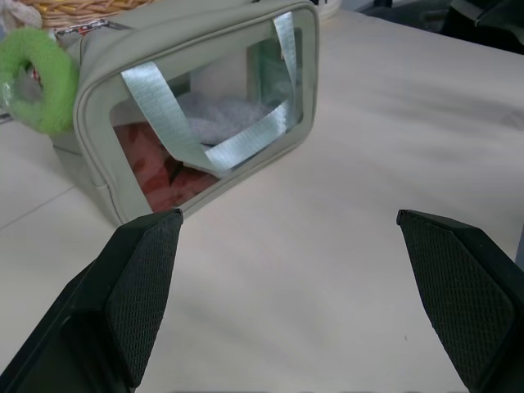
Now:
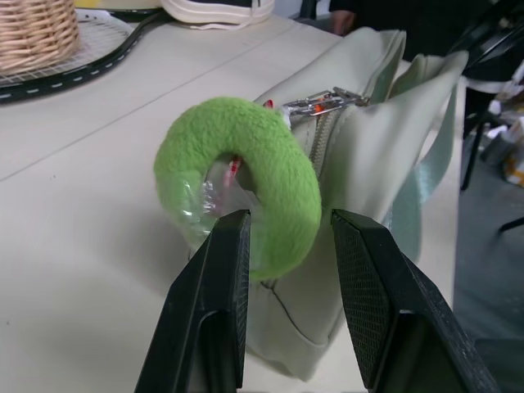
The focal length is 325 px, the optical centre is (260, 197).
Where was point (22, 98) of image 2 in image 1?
hidden
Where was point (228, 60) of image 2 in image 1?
hidden
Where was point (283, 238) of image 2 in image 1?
moved
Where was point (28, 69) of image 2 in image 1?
hidden
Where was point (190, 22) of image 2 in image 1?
hidden
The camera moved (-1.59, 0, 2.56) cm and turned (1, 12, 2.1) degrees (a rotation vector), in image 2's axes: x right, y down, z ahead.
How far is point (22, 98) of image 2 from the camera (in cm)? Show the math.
In image 1: hidden, so can't triangulate
Depth ~ 34.5 cm
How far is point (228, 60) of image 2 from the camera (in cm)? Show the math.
In image 1: hidden, so can't triangulate
Depth ~ 52.1 cm
